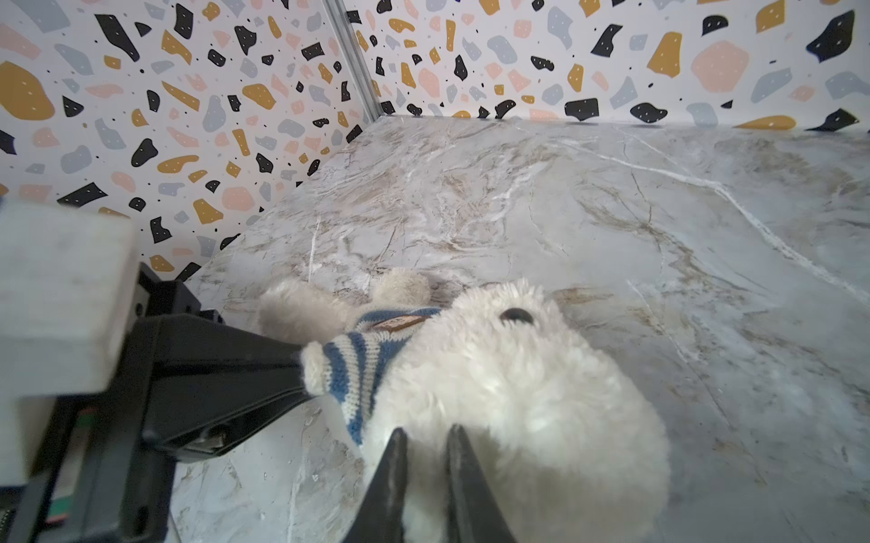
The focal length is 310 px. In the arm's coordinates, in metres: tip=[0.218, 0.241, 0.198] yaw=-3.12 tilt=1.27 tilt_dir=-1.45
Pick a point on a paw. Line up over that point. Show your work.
Paw: pixel (312, 372)
Going straight down, the gripper lands at: (424, 442)
Gap right in the picture ~ -0.053 m
Gap up in the picture ~ 0.034 m
Picture right, in the arm's axes = (cos(yaw), sin(yaw)) = (cos(-3.12), sin(-3.12)) = (-1.000, -0.022)
Picture up, in the arm's axes = (-sin(yaw), cos(yaw)) = (0.022, -1.000)
Move = gap right * picture right + gap up * picture up = -0.053 * (-1.000, -0.022) + 0.034 * (0.022, -1.000) = (0.054, -0.033) m
Goal = tip + move = (0.218, 0.241) + (0.054, -0.033) = (0.272, 0.208) m
Length of the move = sqrt(0.054**2 + (-0.033)**2) = 0.063 m
Lined up before moving (within 0.02 m)? 0.063 >= 0.02, so no
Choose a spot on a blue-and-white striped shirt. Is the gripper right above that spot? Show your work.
Blue-and-white striped shirt: pixel (357, 362)
Going straight down, the gripper lands at: (424, 442)
Gap right in the picture ~ -0.037 m
Gap up in the picture ~ 0.040 m
Picture right, in the arm's axes = (cos(yaw), sin(yaw)) = (cos(-3.12), sin(-3.12)) = (-1.000, -0.022)
Picture up, in the arm's axes = (-sin(yaw), cos(yaw)) = (0.022, -1.000)
Move = gap right * picture right + gap up * picture up = -0.037 * (-1.000, -0.022) + 0.040 * (0.022, -1.000) = (0.038, -0.039) m
Goal = tip + move = (0.218, 0.241) + (0.038, -0.039) = (0.256, 0.202) m
Length of the move = sqrt(0.038**2 + (-0.039)**2) = 0.054 m
Lined up (within 0.02 m)? 0.054 >= 0.02, so no
